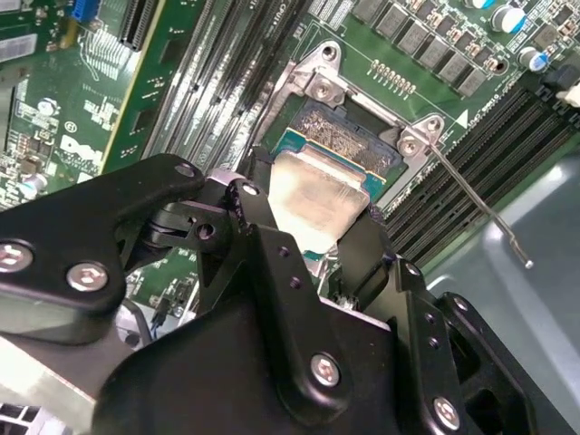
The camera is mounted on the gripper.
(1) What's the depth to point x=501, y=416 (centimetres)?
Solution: About 8.3 cm from the camera.
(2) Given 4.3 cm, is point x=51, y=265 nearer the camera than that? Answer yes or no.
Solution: No
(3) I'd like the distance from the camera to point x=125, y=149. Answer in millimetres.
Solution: The depth is 144 mm.
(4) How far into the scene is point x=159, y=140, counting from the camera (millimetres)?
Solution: 163 mm.
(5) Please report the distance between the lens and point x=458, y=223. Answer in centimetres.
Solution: Looks like 18.7 cm.
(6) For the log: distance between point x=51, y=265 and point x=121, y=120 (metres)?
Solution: 0.083 m or so.
